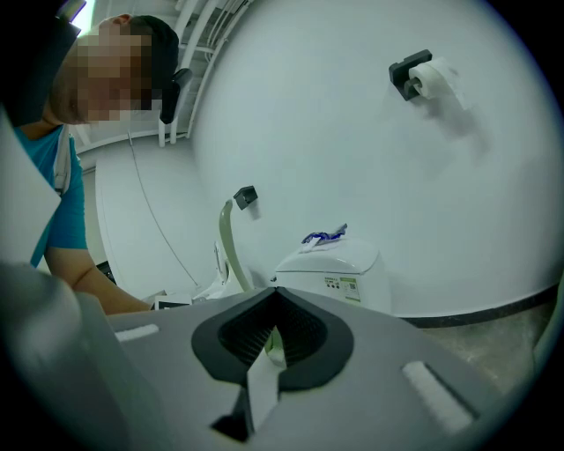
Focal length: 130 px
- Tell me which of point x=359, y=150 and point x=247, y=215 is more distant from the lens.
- Point x=247, y=215
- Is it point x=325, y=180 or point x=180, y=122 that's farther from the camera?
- Point x=180, y=122
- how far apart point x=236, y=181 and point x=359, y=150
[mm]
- 967 mm
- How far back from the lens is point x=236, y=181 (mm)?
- 1107 mm
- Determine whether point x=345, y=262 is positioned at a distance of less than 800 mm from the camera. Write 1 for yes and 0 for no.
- 1
